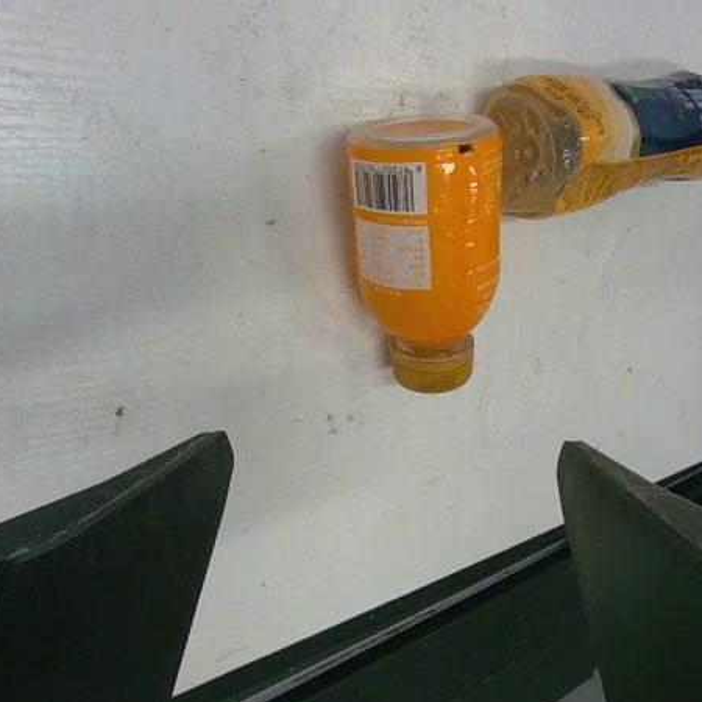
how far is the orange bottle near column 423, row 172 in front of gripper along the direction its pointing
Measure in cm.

12.1

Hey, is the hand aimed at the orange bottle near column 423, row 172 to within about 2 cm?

Yes.

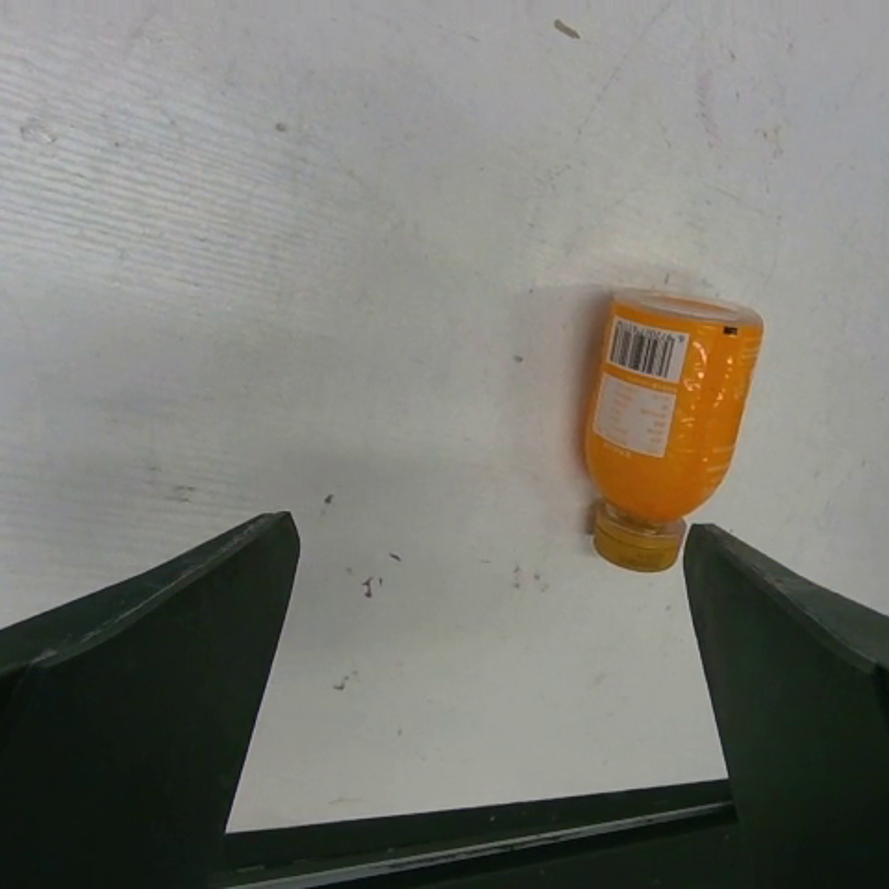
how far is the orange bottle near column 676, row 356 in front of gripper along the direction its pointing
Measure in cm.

12.3

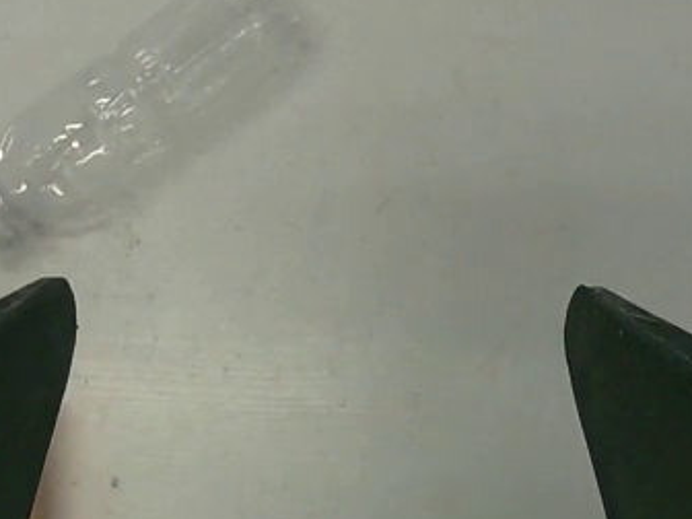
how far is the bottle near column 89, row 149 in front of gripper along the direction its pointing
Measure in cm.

23.4

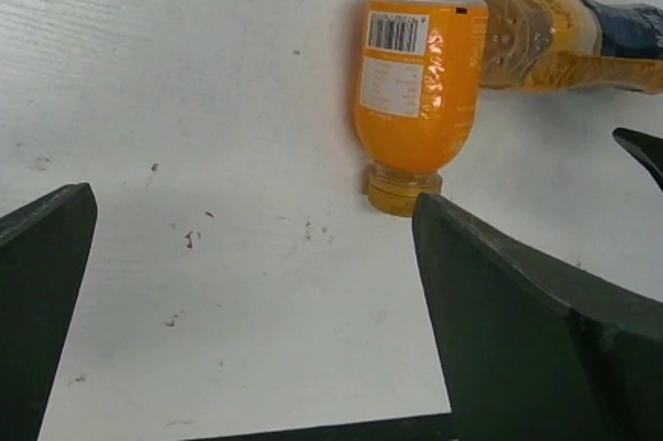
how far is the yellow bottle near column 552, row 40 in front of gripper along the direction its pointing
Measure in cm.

16.6

